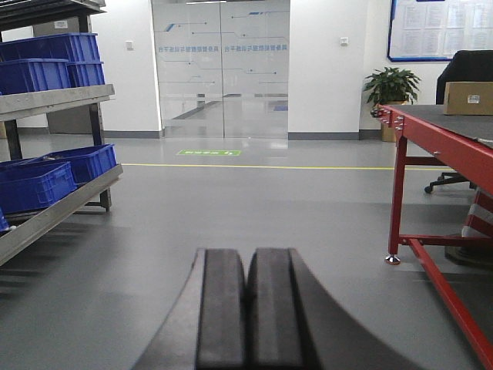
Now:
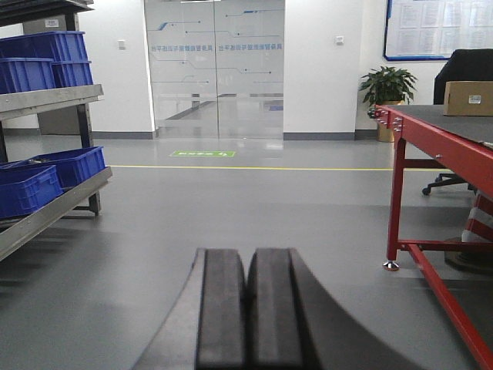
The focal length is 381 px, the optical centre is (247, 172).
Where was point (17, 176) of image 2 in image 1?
[34, 172]
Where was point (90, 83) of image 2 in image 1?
[102, 83]
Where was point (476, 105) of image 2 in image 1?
[474, 105]
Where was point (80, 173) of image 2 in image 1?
[93, 170]
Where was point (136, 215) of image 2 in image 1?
[145, 211]
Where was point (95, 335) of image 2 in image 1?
[109, 322]
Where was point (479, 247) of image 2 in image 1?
[478, 241]
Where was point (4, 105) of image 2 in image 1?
[24, 103]
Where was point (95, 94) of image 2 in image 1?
[107, 93]
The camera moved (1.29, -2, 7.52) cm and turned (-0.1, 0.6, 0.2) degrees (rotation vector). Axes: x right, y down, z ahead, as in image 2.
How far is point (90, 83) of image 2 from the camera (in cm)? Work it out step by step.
Match in image 1: (102, 83)
Lens distortion: small
Without the rotation = (102, 83) rotated by (0.1, -0.6, -0.2) degrees = (97, 82)
Parallax in x = 97 − 90 = 7 px, too small to triangulate
Estimated depth ≈ 230.7 cm
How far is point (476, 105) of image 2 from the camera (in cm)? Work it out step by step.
Match in image 1: (474, 105)
Lens distortion: small
Without the rotation = (474, 105) rotated by (0.1, -0.6, -0.2) degrees = (468, 104)
Parallax in x = 468 − 476 = -8 px, too small to triangulate
Estimated depth ≈ 176.7 cm
